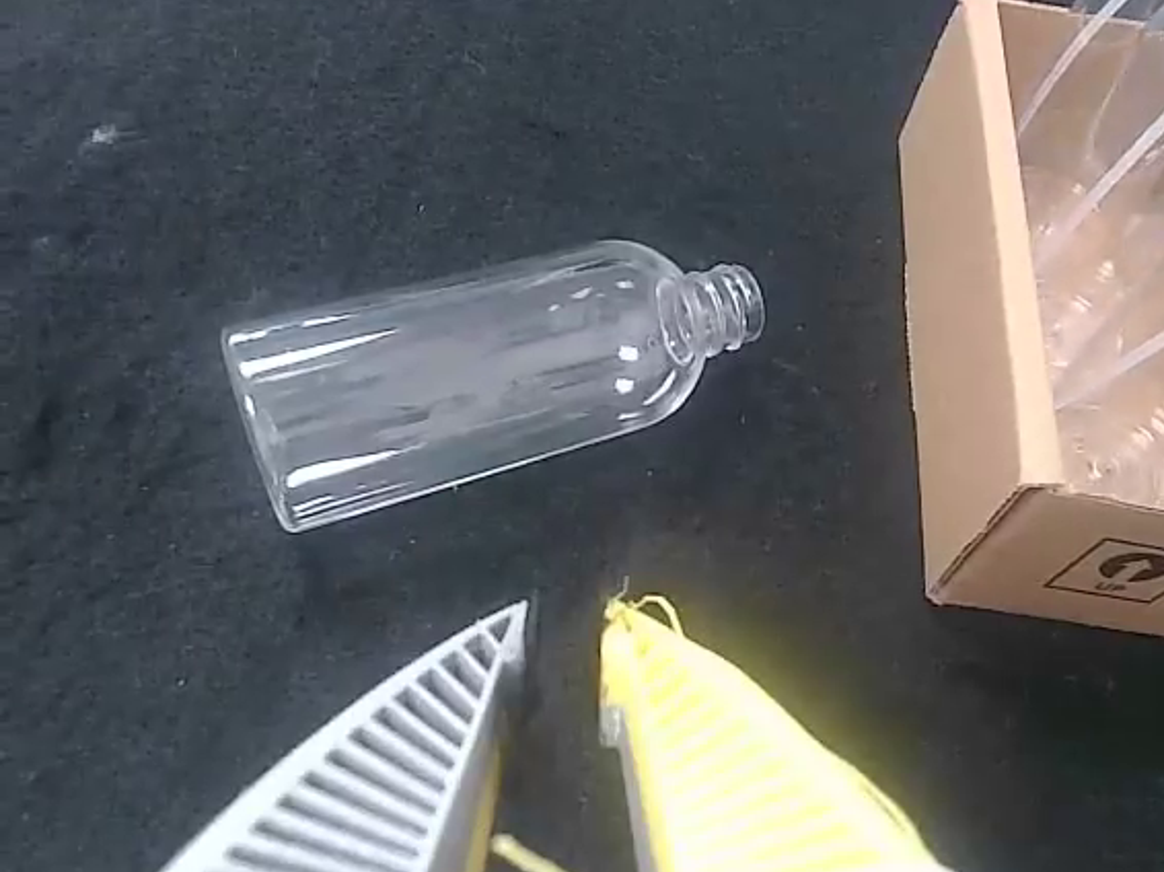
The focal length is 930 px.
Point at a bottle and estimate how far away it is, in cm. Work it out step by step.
Position in the image: (381, 400)
Edge pixels: (250, 434), (760, 288)
Apparent span = √((760 - 250)² + (434 - 288)²) = 530 px
Actual span ≈ 11.3 cm
Distance from the camera = focal length · actual span / apparent span = 930 · 11.3 / 530 = 19.8 cm
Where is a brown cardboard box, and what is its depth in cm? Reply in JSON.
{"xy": [1021, 543], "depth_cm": 18.1}
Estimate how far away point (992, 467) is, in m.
0.184
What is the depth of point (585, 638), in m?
0.197
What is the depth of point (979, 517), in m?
0.185
